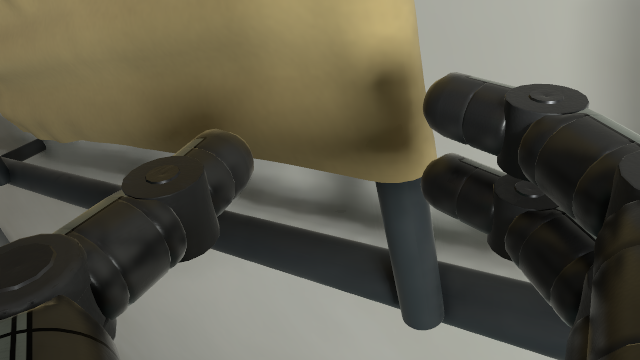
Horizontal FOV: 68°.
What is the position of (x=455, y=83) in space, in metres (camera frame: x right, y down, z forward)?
(0.032, -0.023, 0.111)

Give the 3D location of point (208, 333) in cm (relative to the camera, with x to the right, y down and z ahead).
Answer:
(-16.5, 22.7, 70.0)

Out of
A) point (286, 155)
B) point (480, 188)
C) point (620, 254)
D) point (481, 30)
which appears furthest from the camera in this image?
point (481, 30)

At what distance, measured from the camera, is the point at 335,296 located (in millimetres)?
452

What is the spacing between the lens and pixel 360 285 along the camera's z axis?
0.897 feet

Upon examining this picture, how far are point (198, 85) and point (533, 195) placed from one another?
0.18m

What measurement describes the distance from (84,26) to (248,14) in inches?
5.06

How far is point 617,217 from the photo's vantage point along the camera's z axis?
6.8cm

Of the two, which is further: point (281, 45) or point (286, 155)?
point (286, 155)

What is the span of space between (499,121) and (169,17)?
16.6cm

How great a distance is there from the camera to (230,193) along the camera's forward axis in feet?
0.38

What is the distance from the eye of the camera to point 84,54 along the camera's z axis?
0.898ft

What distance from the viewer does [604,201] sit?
0.251 feet

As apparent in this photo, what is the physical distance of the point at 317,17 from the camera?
17.0cm

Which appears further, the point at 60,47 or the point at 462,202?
the point at 60,47

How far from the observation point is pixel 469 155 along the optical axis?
0.29 m

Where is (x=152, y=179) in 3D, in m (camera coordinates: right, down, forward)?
(-0.037, 0.000, 0.104)

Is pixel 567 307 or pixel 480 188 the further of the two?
pixel 480 188

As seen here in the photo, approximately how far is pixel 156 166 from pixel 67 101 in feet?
0.87

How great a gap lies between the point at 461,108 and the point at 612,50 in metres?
0.15

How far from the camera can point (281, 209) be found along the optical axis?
0.43 m

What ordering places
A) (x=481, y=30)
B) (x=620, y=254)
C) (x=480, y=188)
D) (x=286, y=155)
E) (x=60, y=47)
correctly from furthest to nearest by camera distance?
1. (x=60, y=47)
2. (x=481, y=30)
3. (x=286, y=155)
4. (x=480, y=188)
5. (x=620, y=254)

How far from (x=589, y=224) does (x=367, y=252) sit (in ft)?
0.66
